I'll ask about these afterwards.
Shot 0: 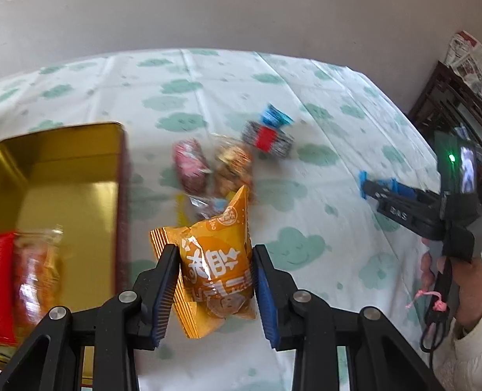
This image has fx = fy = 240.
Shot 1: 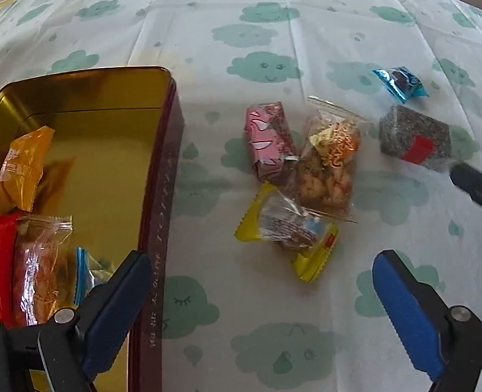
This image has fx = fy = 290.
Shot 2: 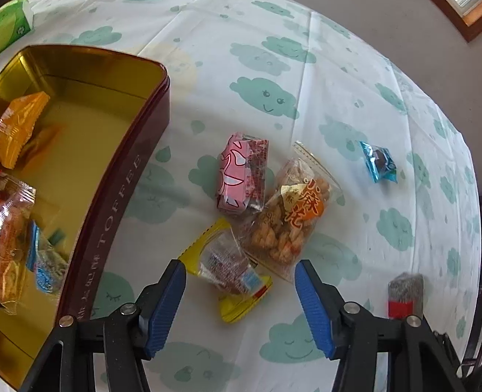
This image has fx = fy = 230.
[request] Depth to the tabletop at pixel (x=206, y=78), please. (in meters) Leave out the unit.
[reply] 0.187
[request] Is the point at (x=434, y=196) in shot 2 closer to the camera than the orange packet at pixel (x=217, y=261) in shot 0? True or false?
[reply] False
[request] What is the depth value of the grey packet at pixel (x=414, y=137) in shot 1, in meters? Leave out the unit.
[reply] 0.193
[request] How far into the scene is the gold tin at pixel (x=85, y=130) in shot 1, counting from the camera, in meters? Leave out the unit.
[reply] 0.224
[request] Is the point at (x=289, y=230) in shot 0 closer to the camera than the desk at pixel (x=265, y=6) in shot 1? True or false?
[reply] True
